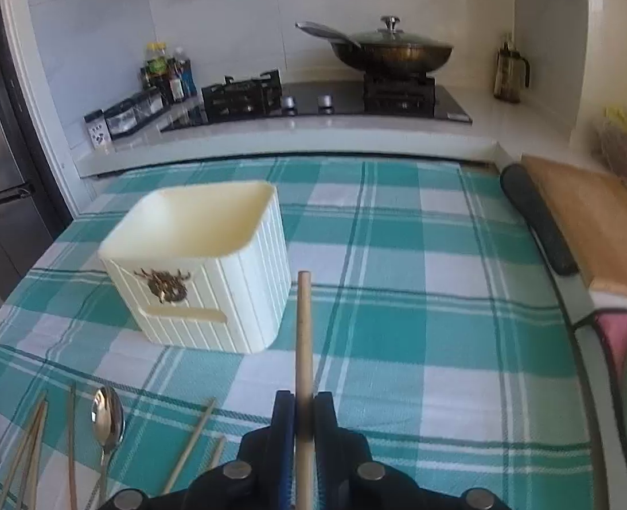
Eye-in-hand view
From the camera, how far is pixel (589, 192)?
about 41.3 cm
Range to pixel (525, 60)?
about 79.5 cm
Not the pixel distance, the real one: how far is pixel (589, 192) from pixel (111, 333)?
about 70.3 cm
What is the distance between the camera and pixel (576, 321)?
about 28.6 cm
Which of pixel (421, 28) or pixel (417, 275) is the shorter distance from the camera?
pixel (417, 275)
what is distance of pixel (111, 333) to the camera
about 37.7 cm
How far into the scene is pixel (370, 96), counting from the camera?
about 82.5 cm
